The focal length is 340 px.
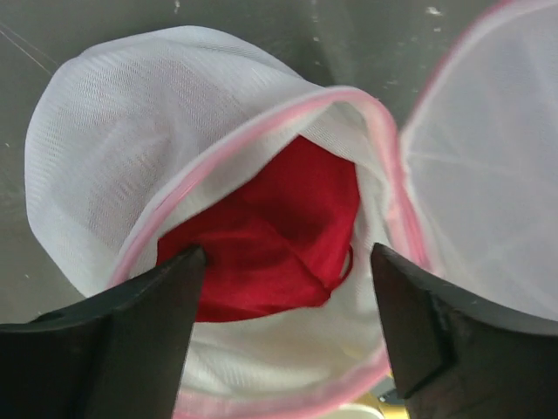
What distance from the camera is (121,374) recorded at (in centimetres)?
7.7

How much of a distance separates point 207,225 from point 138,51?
8.0cm

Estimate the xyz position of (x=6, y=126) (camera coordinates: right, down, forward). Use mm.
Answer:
(-147, -45, 179)

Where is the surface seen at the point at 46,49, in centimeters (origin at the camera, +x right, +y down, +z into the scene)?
(-12.1, -8.2, 17.3)

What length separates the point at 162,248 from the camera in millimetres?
140

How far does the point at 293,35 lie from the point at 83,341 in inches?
7.67

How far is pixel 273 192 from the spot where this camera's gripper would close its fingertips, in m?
0.029

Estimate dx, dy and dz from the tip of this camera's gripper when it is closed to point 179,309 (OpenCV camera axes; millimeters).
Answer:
(-37, 15, -33)

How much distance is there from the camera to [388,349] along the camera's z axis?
0.122 metres

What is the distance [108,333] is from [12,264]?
18.4 cm

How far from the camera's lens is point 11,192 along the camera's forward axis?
0.191m

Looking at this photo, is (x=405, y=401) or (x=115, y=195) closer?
(x=405, y=401)

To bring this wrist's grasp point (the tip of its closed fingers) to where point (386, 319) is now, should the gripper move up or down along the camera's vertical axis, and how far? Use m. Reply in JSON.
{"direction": "down", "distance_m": 0.021}

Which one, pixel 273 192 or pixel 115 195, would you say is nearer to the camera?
pixel 115 195

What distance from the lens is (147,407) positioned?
0.299ft

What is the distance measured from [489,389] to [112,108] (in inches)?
6.10

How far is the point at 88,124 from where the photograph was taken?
141mm

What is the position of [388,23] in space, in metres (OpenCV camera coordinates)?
(0.067, -0.119, 0.215)

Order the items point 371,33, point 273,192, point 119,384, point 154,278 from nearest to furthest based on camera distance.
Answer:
1. point 119,384
2. point 154,278
3. point 273,192
4. point 371,33

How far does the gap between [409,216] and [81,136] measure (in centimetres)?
16.2

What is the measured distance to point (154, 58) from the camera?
144mm

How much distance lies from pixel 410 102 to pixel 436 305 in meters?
0.191

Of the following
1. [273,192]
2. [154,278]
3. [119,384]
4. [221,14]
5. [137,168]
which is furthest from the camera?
[221,14]

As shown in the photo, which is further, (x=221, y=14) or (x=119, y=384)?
(x=221, y=14)

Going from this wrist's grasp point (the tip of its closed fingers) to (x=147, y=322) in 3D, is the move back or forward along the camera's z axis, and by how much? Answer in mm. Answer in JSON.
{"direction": "back", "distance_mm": 58}

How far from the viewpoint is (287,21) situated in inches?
7.83

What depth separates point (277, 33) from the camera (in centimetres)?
20.0
